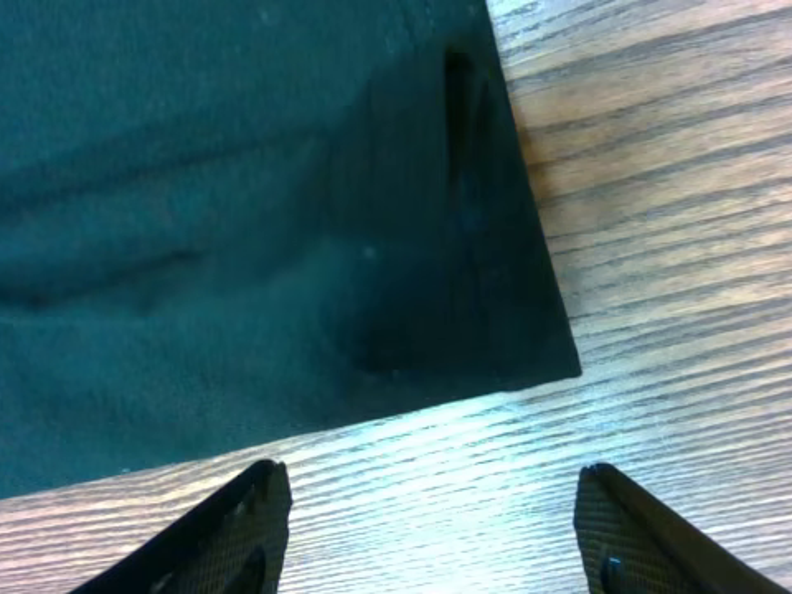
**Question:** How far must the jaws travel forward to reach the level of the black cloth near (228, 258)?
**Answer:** 6.1 cm

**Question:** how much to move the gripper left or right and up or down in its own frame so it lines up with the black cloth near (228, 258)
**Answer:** left by 5.4 cm, then up by 2.1 cm

